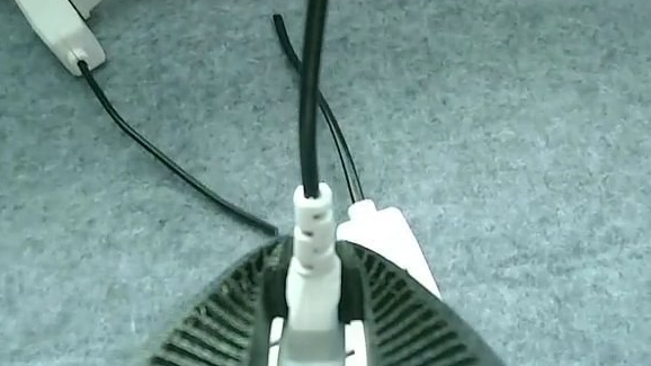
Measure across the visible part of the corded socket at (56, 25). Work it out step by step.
Physical size ≈ 2.1 cm
Edge pixels: (40, 37), (78, 11)
Apparent size = √((78 - 40)² + (37 - 11)²) = 46 px
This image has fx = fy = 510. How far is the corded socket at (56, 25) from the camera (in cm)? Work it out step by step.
Depth = focal length × physical size / apparent size = 510 × 2.1 / 46 = 23.3 cm
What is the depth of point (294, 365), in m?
0.108
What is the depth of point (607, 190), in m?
0.229
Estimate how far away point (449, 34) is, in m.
0.276
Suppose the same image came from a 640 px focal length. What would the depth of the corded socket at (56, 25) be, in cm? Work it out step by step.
Depth = focal length × physical size / apparent size = 640 × 2.1 / 46 = 29.2 cm
